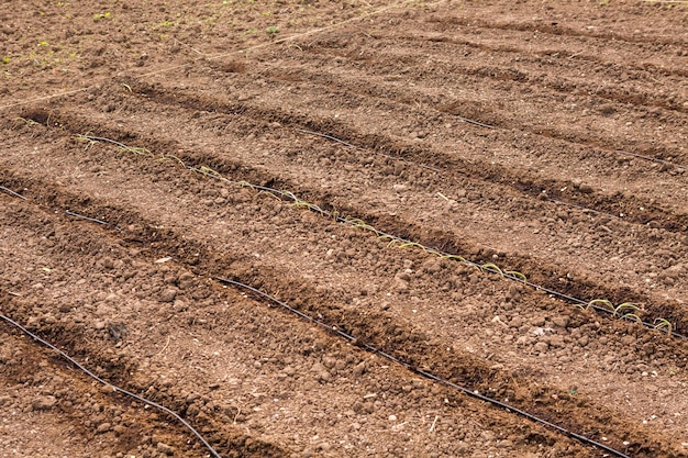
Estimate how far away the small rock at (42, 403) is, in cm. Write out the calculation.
Edges: (31, 403), (56, 402)
Physical span ≈ 12.1 cm
Span in pixels = √((56 − 31)² + (403 − 402)²) = 25 px
Focal length ≈ 840 px
Depth = focal length × physical span ÷ span in pixels = 840 × 12.1 ÷ 25 = 406.6 cm
